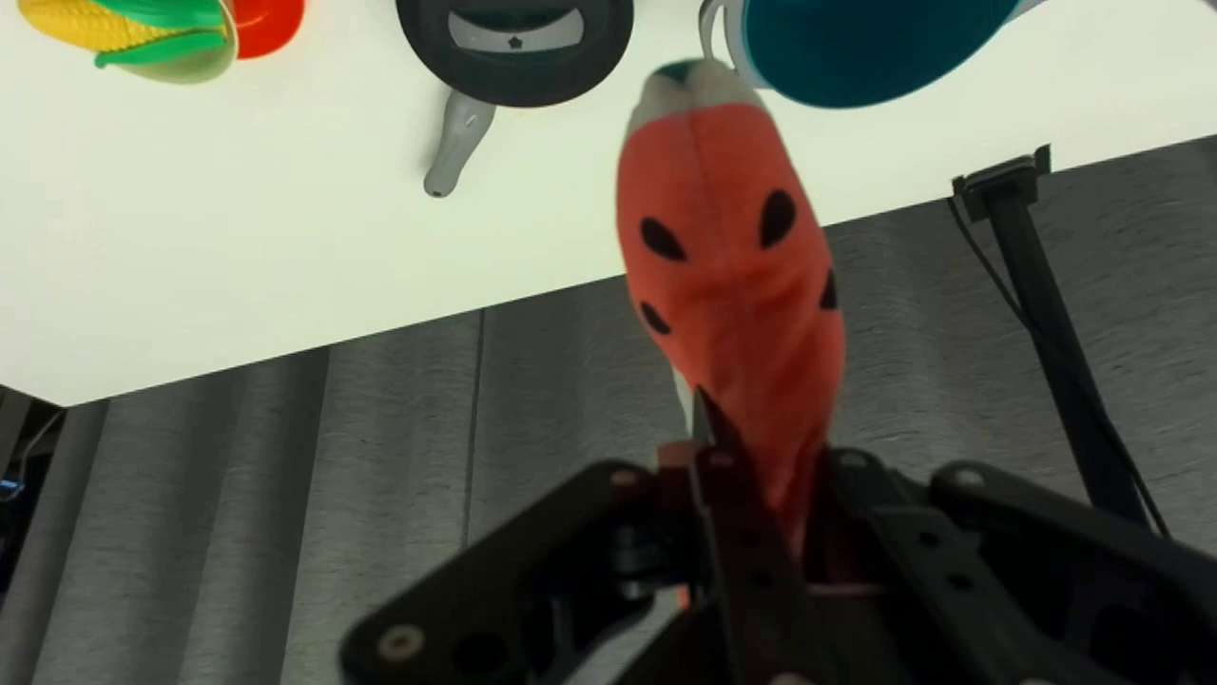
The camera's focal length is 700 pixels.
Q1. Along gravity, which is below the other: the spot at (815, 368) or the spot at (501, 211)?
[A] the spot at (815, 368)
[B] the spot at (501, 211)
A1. [B]

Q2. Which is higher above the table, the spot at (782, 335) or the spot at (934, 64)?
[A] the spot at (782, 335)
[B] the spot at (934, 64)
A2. [A]

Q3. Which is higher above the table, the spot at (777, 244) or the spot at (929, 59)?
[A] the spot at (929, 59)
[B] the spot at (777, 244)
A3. [B]

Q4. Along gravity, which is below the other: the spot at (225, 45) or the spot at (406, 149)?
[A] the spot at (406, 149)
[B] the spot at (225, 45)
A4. [A]

